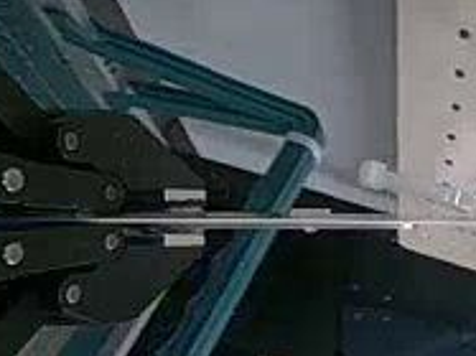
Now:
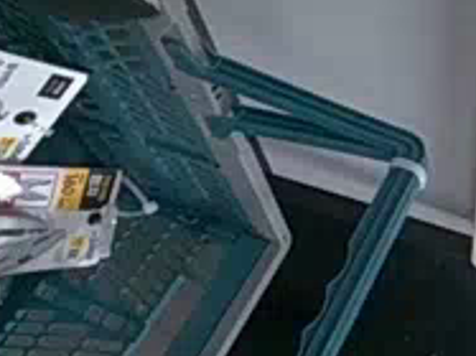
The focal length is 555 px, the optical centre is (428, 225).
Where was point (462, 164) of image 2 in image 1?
[384, 143]
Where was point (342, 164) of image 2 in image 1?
[268, 144]
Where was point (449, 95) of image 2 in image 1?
[367, 74]
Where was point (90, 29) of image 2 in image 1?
out of view
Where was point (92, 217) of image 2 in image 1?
moved
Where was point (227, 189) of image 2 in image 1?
hidden
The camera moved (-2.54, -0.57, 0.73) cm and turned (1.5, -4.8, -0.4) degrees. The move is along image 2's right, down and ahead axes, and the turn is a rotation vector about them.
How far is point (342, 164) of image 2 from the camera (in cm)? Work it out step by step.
Match in image 1: (268, 144)
Lens distortion: small
Corrected for the turn = (268, 144) rotated by (-1.5, 4.8, 0.4) degrees = (318, 159)
Parallax in x = 318 - 342 = -24 px
Pixels from centre = 318 - 428 = -110 px
Depth = (focal length · move right - pixels from centre · move ahead) / parallax = (555 · (-2.54) - (-110) · 0.73) / (-24) = (-1409.7 - (-80.3)) / (-24) = -1329.4 / (-24) = 55.4 cm
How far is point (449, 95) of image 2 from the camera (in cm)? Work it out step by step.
Match in image 1: (367, 74)
Lens distortion: small
Corrected for the turn = (367, 74) rotated by (-1.5, 4.8, 0.4) degrees = (415, 90)
Parallax in x = 415 - 449 = -34 px
Pixels from centre = 415 - 428 = -13 px
Depth = (focal length · move right - pixels from centre · move ahead) / parallax = (555 · (-2.54) - (-13) · 0.73) / (-34) = (-1409.7 - (-9.49)) / (-34) = -1400.21 / (-34) = 41.2 cm
